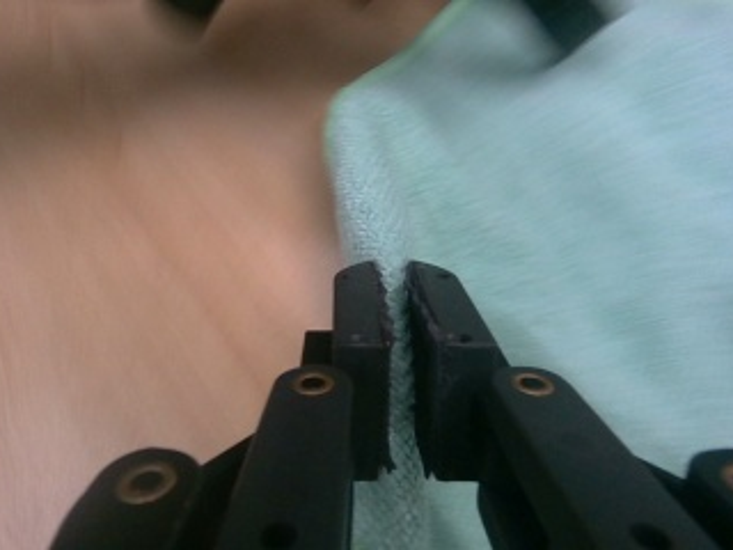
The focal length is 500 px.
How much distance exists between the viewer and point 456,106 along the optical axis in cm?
17.5

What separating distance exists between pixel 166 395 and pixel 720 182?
170mm

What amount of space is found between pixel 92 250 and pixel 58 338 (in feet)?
0.096

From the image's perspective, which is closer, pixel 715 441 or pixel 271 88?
pixel 715 441

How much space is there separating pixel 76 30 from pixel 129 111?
0.063 meters

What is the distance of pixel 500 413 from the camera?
0.220 feet

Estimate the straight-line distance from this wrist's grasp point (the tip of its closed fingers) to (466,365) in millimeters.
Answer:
39

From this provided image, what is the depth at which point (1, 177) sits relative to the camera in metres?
0.170

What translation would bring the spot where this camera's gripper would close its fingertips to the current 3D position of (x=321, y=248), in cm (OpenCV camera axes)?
(-1.8, -1.4, 3.6)

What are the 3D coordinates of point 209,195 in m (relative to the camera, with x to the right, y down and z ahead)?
(-0.051, -0.026, 0.161)

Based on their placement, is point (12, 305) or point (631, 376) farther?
point (12, 305)

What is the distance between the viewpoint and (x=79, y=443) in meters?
0.124

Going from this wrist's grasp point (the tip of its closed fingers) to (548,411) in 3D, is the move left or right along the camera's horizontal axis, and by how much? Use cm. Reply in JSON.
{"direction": "right", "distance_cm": 1.9}

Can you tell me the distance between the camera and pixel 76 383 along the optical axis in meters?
0.131

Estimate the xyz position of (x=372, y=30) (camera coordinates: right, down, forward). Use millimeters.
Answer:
(2, -97, 197)

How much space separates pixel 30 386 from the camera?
13.2cm

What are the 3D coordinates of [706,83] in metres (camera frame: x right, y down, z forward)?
(0.116, -0.066, 0.173)

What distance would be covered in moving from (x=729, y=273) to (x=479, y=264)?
61 mm

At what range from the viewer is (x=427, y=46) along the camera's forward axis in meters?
0.187

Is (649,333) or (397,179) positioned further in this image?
(397,179)

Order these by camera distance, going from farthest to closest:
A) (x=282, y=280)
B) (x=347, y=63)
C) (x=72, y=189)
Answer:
(x=347, y=63)
(x=72, y=189)
(x=282, y=280)

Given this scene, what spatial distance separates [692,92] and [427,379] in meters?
0.157

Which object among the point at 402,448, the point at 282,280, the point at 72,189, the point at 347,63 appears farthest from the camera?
the point at 347,63

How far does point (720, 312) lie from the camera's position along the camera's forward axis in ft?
0.390

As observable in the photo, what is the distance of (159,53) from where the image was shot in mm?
198

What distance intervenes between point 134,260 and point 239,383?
0.179 ft

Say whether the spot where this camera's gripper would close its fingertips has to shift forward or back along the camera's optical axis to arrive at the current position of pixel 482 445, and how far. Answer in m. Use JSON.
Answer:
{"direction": "back", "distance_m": 0.037}
